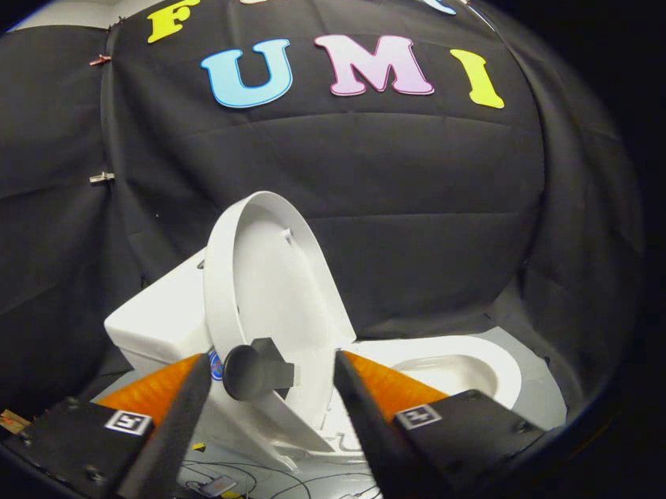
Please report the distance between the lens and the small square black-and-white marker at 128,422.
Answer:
Estimated at 5.0 centimeters.
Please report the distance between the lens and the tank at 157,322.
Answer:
Estimated at 16.9 centimeters.
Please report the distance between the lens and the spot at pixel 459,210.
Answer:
Estimated at 84.0 centimeters.
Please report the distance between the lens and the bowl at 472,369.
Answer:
Estimated at 45.0 centimeters.
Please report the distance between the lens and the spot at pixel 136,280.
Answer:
Estimated at 80.4 centimeters.
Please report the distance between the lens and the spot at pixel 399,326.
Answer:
Estimated at 103.0 centimeters.
